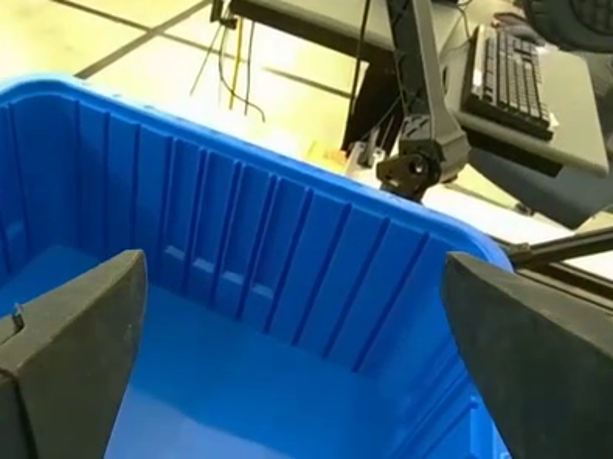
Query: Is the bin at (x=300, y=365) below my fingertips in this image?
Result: Yes.
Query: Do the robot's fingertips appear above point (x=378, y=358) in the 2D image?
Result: Yes.
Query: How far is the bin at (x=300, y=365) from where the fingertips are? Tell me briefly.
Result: Looks like 41.3 cm.
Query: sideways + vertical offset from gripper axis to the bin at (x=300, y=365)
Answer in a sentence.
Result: Move 3.7 cm right and 27.8 cm down.
